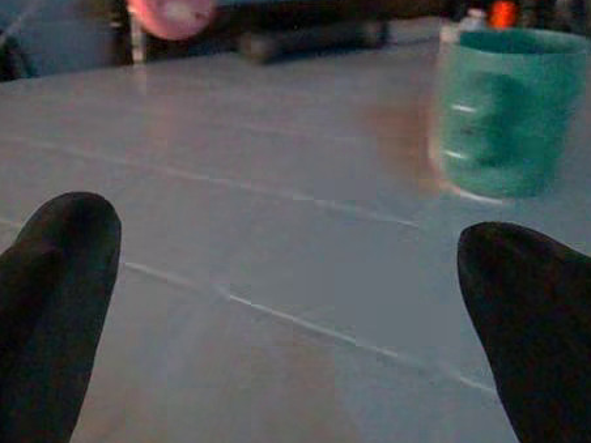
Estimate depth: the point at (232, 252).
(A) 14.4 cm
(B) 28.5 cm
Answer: (B)
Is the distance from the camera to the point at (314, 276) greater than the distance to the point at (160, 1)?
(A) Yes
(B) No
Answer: (B)
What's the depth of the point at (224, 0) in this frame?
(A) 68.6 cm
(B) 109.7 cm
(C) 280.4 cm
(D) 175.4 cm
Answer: (A)
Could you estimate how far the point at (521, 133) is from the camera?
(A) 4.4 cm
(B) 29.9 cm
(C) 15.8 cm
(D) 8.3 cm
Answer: (B)
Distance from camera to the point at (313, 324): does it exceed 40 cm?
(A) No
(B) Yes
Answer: (A)
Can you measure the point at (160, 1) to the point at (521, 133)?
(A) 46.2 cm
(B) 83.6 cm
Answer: (A)
